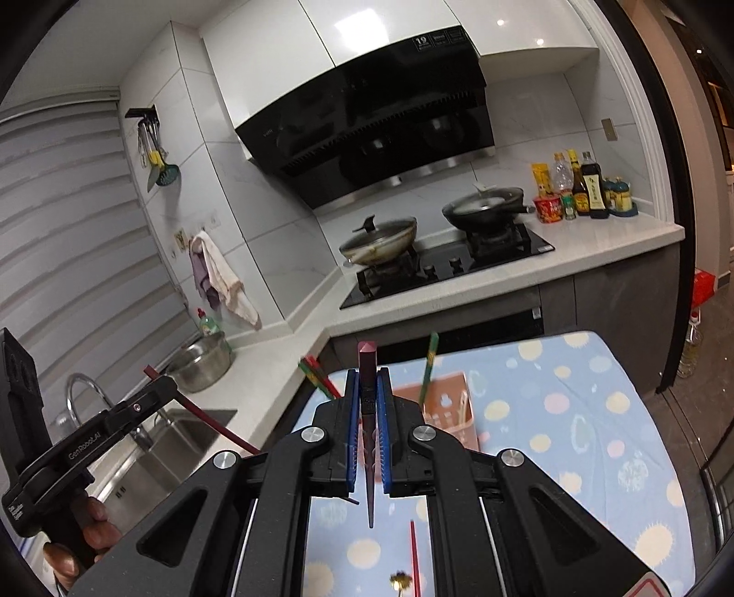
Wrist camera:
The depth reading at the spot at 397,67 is 25.9 inches.
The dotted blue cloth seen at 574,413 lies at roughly 13.3 inches from the camera.
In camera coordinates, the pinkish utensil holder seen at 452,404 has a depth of 14.6 inches.
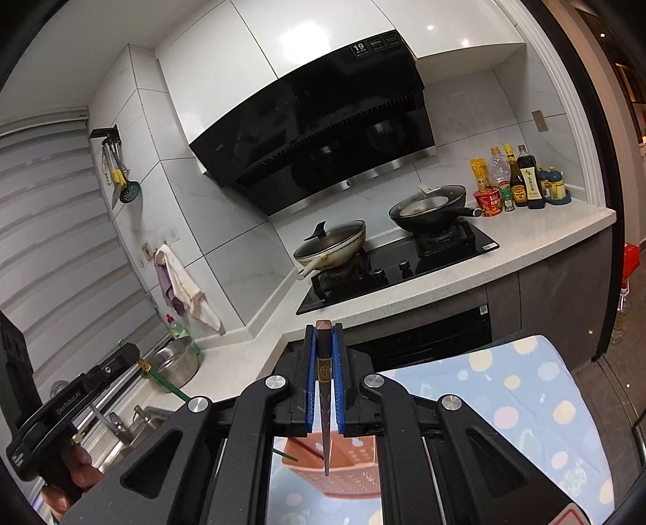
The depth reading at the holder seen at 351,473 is 9.2 inches.
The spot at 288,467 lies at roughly 10.0 inches from the camera.
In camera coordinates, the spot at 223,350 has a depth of 35.2 inches.
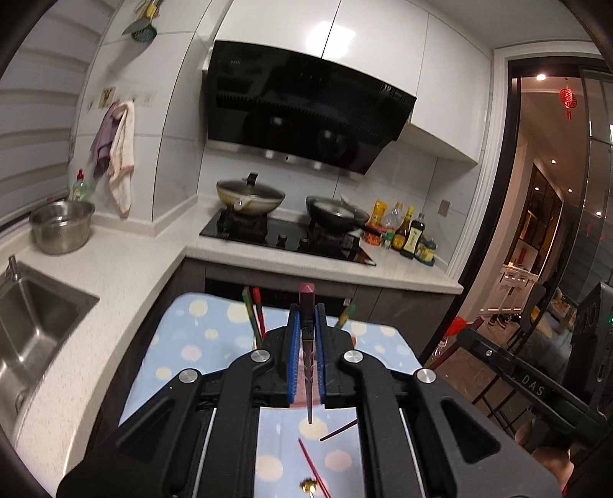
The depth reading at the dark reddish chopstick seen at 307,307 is 4.5 inches.
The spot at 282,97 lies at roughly 32.2 inches from the camera.
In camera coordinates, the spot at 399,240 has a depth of 51.4 inches.
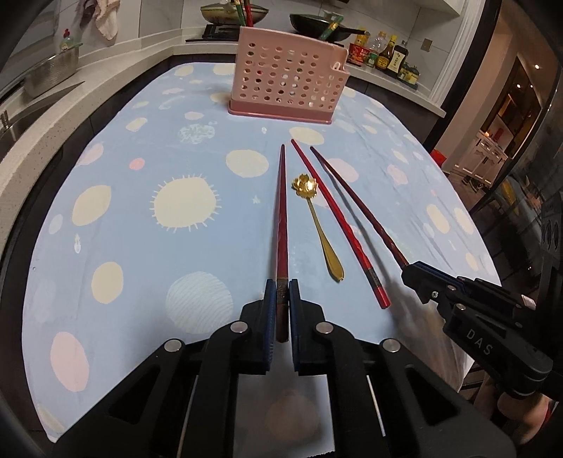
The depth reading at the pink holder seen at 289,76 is 10.3 inches.
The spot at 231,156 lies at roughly 9.2 inches from the camera.
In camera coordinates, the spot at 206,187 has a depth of 7.9 inches.
